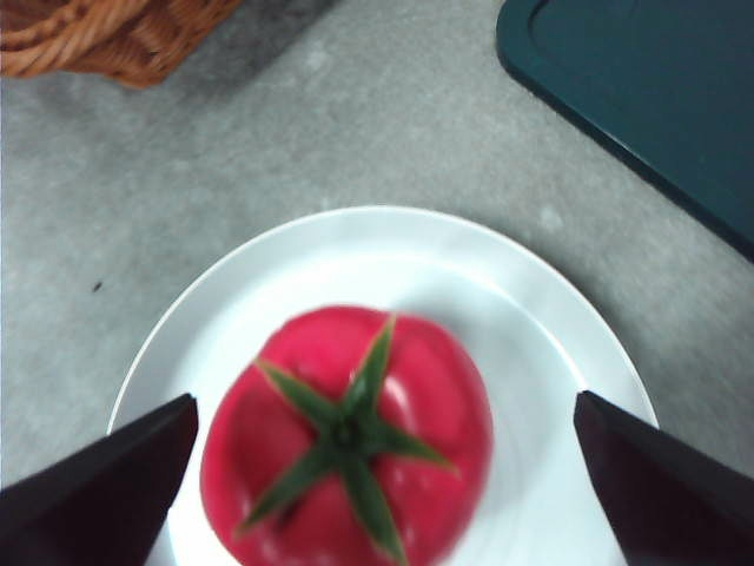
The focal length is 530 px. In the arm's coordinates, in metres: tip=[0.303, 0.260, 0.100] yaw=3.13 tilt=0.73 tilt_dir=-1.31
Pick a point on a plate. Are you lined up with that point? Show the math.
Plate: pixel (508, 305)
Spot straight below the gripper: (399, 413)
Gap right in the picture: about 0.029 m
Gap up in the picture: about 0.040 m
Picture right, in the arm's axes = (cos(yaw), sin(yaw)) = (cos(3.13), sin(3.13)) = (-1.000, 0.012)
Picture up, in the arm's axes = (-sin(yaw), cos(yaw)) = (-0.012, -1.000)
Move = gap right * picture right + gap up * picture up = 0.029 * (-1.000, 0.012) + 0.040 * (-0.012, -1.000) = (-0.029, -0.040) m
Goal = tip + move = (0.303, 0.260) + (-0.029, -0.040) = (0.274, 0.220) m
Length of the move = sqrt((-0.029)^2 + (-0.040)^2) = 0.049 m
Lined up (within 0.02 m)? 0.049 >= 0.02, so no
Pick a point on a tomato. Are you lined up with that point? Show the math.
Tomato: pixel (349, 443)
Spot straight below the gripper: (399, 413)
Gap right in the picture: about -0.012 m
Gap up in the picture: about -0.008 m
Picture right, in the arm's axes = (cos(yaw), sin(yaw)) = (cos(3.13), sin(3.13)) = (-1.000, 0.012)
Picture up, in the arm's axes = (-sin(yaw), cos(yaw)) = (-0.012, -1.000)
Move = gap right * picture right + gap up * picture up = -0.012 * (-1.000, 0.012) + (-0.008) * (-0.012, -1.000) = (0.012, 0.008) m
Goal = tip + move = (0.303, 0.260) + (0.012, 0.008) = (0.315, 0.268) m
Length of the move = sqrt(0.012^2 + 0.008^2) = 0.014 m
Lined up (within 0.02 m)? 0.014 < 0.02, so yes
